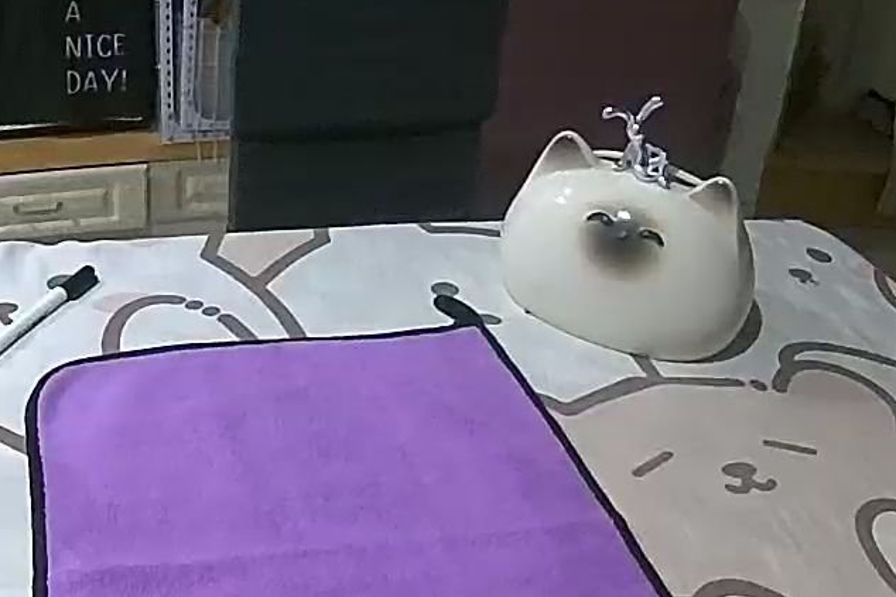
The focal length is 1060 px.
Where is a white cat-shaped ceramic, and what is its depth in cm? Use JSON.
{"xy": [632, 254], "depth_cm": 63.1}
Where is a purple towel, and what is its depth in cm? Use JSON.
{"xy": [263, 521], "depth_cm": 51.6}
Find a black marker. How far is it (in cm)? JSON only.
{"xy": [82, 280], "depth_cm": 69.3}
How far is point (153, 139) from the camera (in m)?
2.20
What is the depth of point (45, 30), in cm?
204.1
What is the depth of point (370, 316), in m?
0.68
